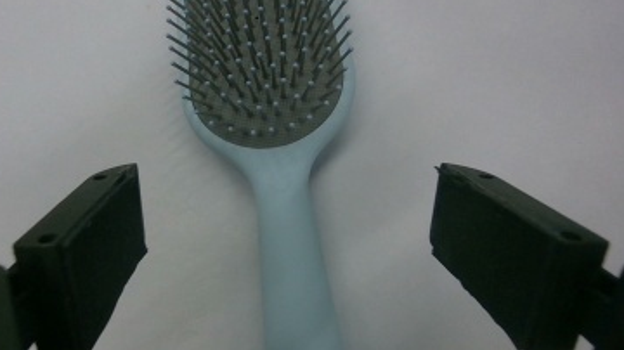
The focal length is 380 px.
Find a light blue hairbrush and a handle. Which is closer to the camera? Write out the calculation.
Light blue hairbrush: at (259, 21), depth ≈ 15.6 cm
Handle: at (300, 321), depth ≈ 13.3 cm
Compare the depths: 13.3 < 15.6
Answer: handle
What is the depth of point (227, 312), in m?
0.149
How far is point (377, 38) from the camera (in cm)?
17.4
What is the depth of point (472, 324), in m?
0.137
